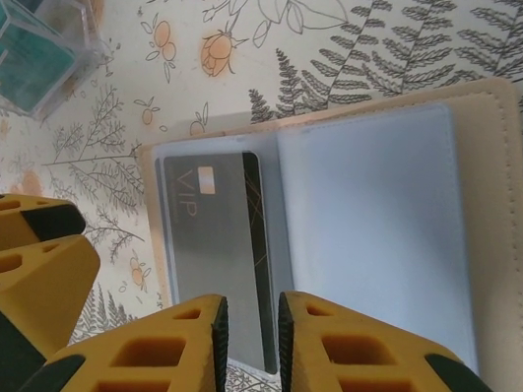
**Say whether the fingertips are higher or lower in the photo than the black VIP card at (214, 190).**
In the photo, the fingertips appear lower than the black VIP card at (214, 190).

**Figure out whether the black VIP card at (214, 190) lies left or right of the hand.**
Left, as far as I can tell.

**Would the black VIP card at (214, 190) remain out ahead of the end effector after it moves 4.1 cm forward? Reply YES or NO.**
YES

